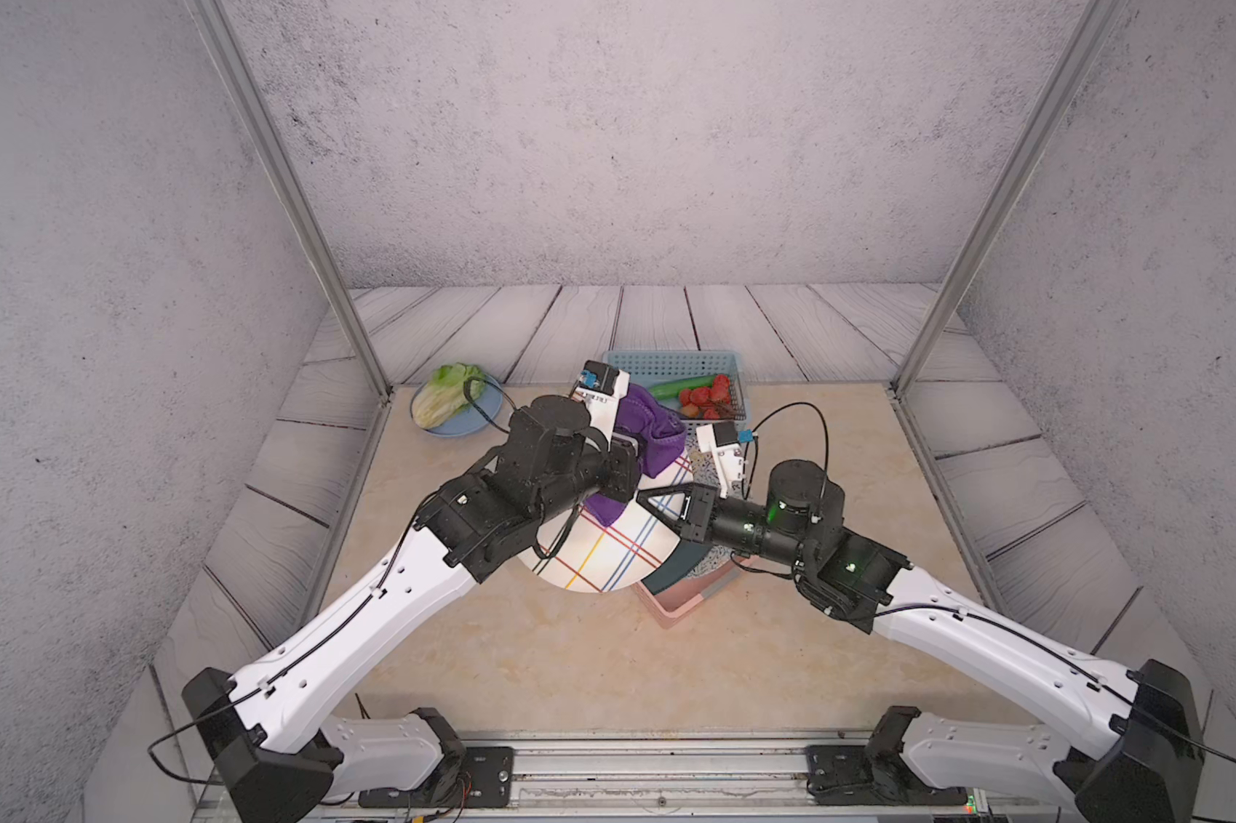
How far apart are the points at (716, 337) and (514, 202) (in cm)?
49.5
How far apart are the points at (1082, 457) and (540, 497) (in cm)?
80.9
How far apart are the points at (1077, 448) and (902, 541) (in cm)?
29.8
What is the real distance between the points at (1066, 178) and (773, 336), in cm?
51.9
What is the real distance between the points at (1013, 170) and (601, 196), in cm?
67.0
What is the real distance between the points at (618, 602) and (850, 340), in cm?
74.4
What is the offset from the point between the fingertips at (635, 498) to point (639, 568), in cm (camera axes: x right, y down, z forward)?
0.5, 8.1, -1.6
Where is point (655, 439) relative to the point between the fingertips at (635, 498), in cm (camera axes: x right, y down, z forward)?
2.1, -7.3, -3.8
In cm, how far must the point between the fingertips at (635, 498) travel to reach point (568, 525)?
10.3
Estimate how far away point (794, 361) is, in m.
1.227
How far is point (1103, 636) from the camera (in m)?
0.770
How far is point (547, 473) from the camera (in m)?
0.494
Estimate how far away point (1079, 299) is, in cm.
80.1
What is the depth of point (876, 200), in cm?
95.4
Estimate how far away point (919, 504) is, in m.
1.048
